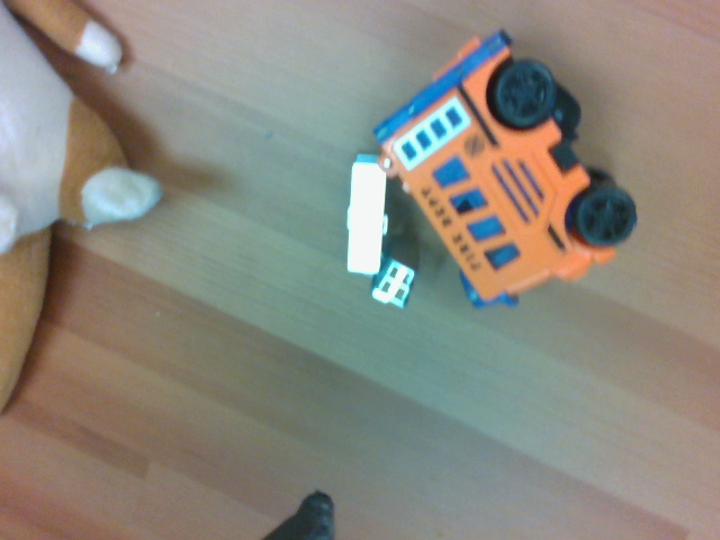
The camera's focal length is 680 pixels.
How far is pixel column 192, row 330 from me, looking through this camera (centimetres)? The depth is 30.4cm.
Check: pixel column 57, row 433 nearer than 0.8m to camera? yep
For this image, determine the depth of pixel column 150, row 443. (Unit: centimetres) Roughly 32.2cm from the viewpoint.
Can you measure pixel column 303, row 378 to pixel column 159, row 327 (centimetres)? Close to 6.9cm.
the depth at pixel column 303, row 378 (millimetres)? Looks like 300mm.
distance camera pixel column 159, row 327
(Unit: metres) About 0.307m from the camera.
